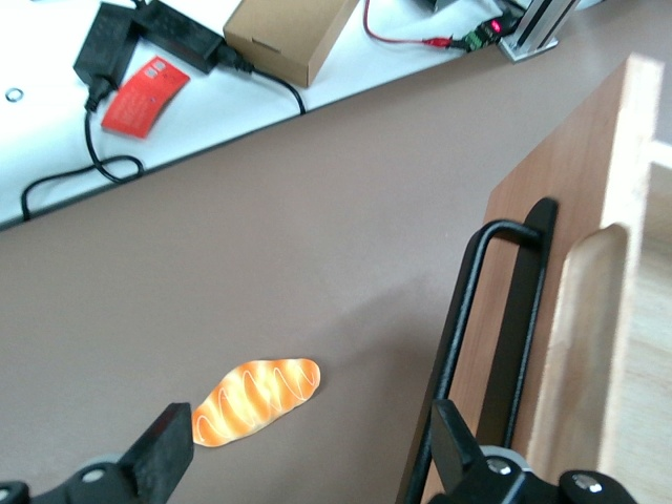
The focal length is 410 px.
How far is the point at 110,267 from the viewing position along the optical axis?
438mm

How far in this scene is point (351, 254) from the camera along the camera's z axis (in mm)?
466

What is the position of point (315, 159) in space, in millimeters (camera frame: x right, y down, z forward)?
(-29, -122, 503)

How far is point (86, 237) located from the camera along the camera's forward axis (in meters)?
0.446

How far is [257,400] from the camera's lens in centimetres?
38.1

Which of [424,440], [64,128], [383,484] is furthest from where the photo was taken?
[64,128]

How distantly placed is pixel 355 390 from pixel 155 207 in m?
0.302

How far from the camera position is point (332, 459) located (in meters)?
0.401

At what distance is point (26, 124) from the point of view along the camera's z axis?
0.487 m

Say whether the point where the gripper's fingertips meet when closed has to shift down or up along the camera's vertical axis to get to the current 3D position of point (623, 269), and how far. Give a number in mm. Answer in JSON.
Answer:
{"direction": "up", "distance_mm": 48}

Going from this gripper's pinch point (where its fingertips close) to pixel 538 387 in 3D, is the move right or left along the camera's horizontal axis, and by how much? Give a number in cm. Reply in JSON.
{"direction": "right", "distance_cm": 9.3}

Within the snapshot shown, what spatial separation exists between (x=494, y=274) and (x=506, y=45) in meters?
0.485

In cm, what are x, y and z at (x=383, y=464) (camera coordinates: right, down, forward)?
(4.5, 20.6, 40.4)

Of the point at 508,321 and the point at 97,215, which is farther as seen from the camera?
the point at 97,215

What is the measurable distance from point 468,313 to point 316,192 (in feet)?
1.079

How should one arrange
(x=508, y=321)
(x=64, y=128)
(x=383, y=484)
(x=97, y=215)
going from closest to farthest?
(x=508, y=321), (x=383, y=484), (x=97, y=215), (x=64, y=128)

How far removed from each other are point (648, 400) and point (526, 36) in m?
0.513

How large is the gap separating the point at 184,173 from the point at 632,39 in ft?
2.206

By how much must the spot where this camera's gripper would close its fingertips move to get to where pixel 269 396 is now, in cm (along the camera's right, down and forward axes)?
(-5.4, 7.9, 22.1)

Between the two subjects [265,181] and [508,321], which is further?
[265,181]

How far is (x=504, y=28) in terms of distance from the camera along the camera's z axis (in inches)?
22.65

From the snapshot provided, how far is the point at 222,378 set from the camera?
414mm

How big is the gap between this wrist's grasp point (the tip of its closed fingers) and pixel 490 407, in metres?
0.086

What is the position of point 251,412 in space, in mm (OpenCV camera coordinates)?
(-81, 144, 378)

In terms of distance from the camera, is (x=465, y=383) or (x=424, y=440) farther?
(x=465, y=383)

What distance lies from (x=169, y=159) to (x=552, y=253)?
442 mm

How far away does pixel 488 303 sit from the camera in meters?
0.232
